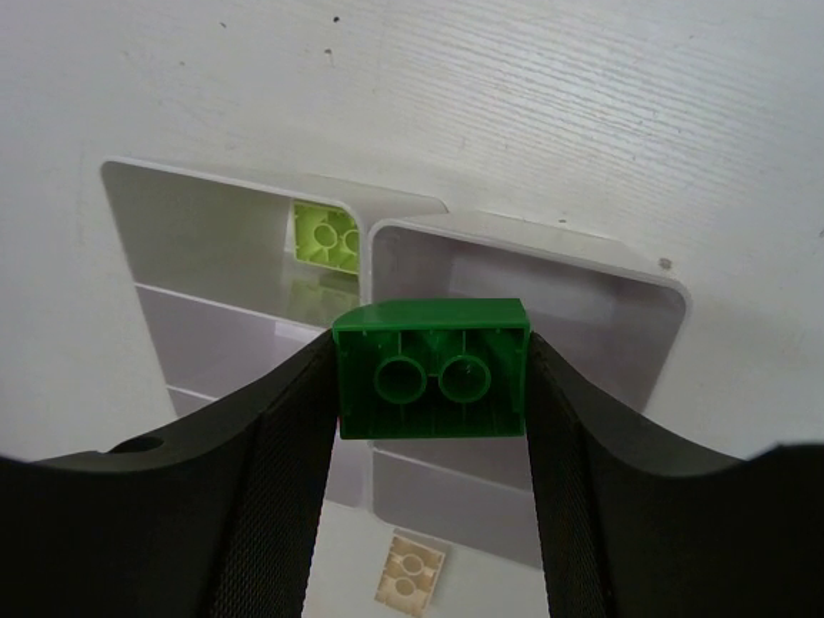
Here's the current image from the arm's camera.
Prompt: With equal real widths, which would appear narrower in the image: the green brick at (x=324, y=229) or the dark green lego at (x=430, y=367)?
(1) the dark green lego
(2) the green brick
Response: (2) the green brick

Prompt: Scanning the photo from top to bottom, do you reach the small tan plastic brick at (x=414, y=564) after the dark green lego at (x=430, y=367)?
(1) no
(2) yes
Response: (2) yes

